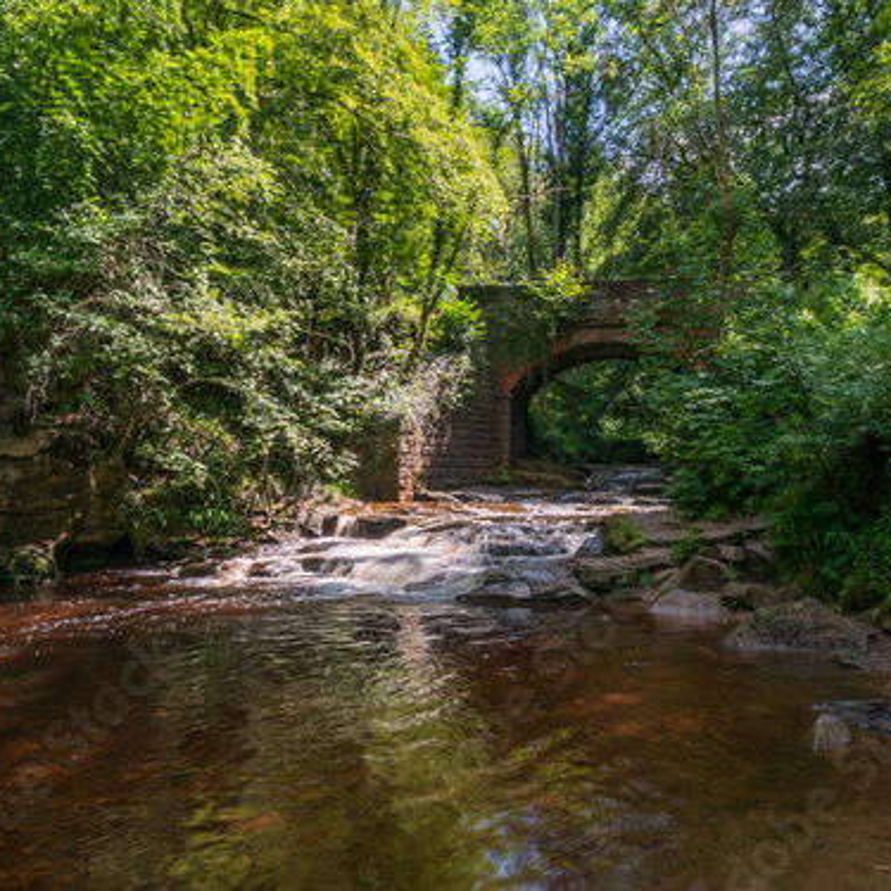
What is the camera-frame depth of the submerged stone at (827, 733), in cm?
252.7
